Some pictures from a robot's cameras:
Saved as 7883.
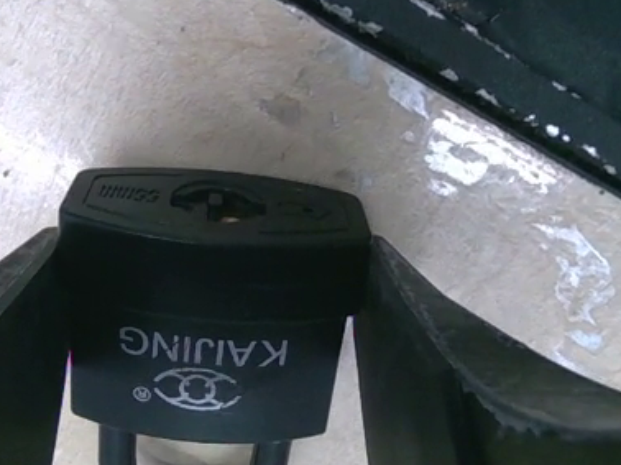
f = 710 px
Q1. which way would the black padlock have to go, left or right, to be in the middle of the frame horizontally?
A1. right

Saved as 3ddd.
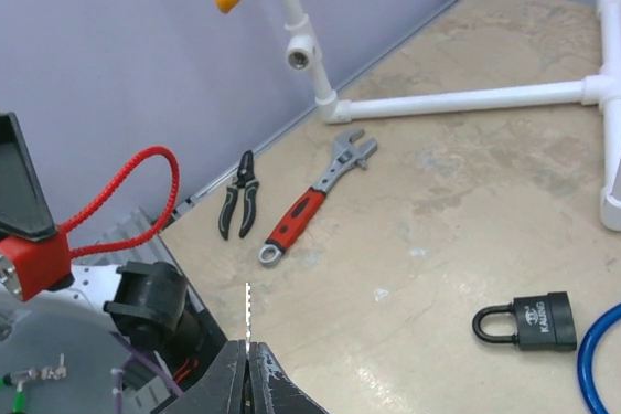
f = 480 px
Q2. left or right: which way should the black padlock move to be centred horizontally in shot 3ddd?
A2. left

